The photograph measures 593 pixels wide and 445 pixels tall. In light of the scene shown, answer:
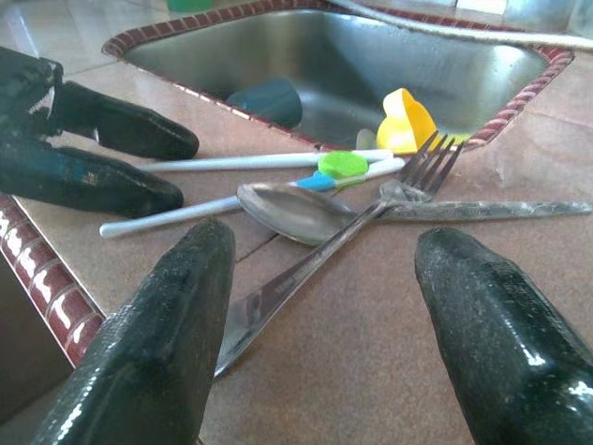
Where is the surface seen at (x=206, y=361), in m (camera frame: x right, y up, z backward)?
(-0.018, -0.028, -0.076)

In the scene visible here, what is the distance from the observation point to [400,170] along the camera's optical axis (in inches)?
8.02

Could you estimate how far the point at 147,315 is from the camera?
62 mm

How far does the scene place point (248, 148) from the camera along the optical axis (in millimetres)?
230

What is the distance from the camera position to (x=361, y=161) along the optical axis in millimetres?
202

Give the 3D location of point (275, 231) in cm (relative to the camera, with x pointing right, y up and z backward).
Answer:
(-0.9, -0.4, -17.0)

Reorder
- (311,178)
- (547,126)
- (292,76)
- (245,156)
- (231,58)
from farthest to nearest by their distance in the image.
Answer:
1. (292,76)
2. (231,58)
3. (547,126)
4. (245,156)
5. (311,178)

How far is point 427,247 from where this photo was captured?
0.314 feet

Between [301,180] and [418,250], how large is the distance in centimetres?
11.0

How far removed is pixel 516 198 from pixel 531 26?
13.17 inches

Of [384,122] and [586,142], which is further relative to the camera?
[384,122]

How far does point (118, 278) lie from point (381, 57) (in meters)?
0.480

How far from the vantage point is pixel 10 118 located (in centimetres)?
16.3

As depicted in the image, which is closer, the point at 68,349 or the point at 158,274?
the point at 158,274

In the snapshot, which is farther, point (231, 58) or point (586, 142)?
point (231, 58)

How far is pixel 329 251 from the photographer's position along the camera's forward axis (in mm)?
159

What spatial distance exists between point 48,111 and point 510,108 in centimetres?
29.1

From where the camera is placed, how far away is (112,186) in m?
0.162

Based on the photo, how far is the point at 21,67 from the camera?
6.92 inches

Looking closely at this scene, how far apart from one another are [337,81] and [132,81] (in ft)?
1.126

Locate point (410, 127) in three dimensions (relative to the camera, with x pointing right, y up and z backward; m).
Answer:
(0.107, 0.089, -0.352)

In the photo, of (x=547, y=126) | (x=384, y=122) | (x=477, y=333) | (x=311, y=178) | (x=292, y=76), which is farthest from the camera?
(x=292, y=76)

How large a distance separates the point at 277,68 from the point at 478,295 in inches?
22.98
